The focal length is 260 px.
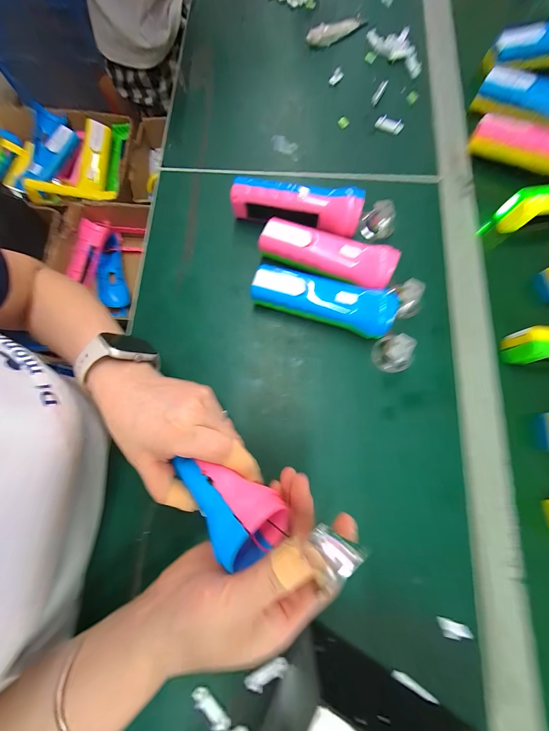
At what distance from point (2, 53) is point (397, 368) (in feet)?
5.13

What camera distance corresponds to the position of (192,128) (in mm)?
568

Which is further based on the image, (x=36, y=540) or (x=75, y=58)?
(x=75, y=58)

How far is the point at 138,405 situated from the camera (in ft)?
0.64

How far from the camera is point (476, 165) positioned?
35.5 cm

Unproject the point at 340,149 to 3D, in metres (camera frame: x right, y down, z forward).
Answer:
(0.097, -0.317, 0.374)

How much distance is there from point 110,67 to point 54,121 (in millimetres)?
169

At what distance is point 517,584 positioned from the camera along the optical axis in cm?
25.1

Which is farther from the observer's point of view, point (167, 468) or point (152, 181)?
point (152, 181)

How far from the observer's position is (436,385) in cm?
30.0

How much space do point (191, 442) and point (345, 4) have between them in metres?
0.75

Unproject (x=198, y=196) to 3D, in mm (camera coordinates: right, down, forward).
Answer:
(-108, -240, 363)

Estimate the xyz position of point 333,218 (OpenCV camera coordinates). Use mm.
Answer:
(69, -173, 301)

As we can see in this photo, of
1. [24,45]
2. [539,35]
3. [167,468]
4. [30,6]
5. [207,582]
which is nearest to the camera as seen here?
[207,582]

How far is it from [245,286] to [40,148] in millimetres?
561

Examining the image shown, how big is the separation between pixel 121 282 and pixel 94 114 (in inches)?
13.34

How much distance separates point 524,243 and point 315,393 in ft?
1.21

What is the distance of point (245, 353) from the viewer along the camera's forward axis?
310 mm

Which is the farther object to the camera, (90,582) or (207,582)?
(90,582)

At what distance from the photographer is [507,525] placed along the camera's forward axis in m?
0.27

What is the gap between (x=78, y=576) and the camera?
0.819 ft

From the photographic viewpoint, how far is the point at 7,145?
0.52 metres

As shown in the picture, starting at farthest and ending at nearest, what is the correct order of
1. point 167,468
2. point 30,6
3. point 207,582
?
point 30,6
point 167,468
point 207,582
